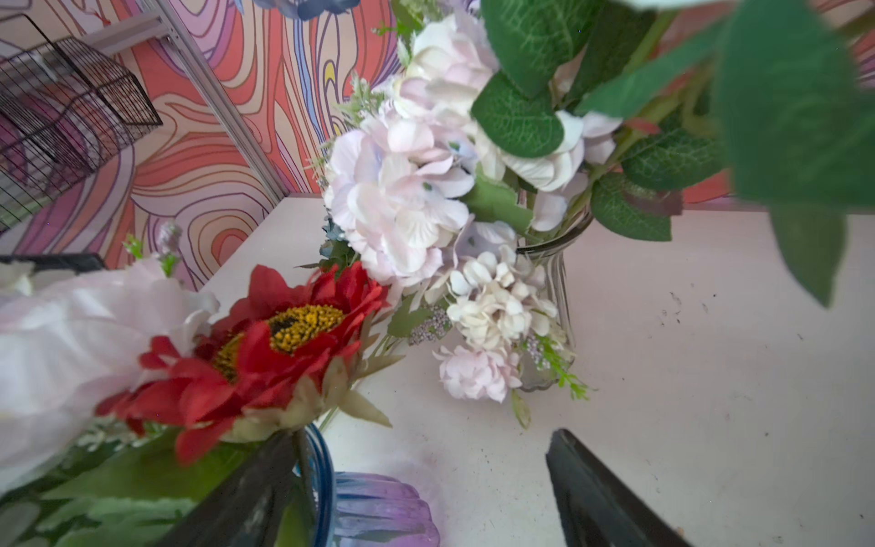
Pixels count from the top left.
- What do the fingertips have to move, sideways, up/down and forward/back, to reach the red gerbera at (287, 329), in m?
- 0.048 m to the left, then 0.019 m up, then 0.032 m forward.
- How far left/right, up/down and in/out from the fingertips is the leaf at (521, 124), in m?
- 0.037 m to the right, then 0.083 m up, then 0.053 m forward.
